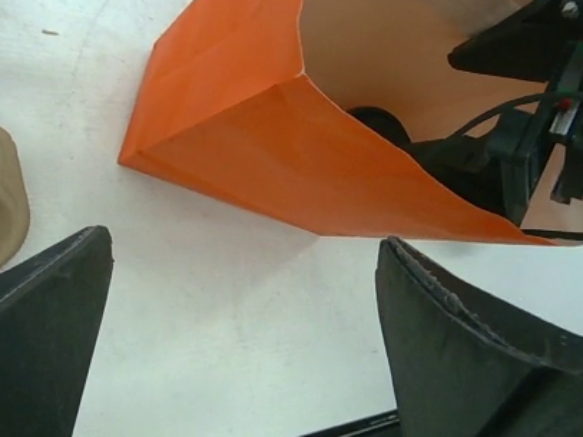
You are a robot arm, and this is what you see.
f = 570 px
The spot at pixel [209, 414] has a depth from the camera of 17.9 in.
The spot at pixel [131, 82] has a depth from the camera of 18.2 in.
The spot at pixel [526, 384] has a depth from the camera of 2.6 in.
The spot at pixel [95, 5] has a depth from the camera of 17.9 in.
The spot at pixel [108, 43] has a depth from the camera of 17.9 in.
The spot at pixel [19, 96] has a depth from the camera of 16.1 in.
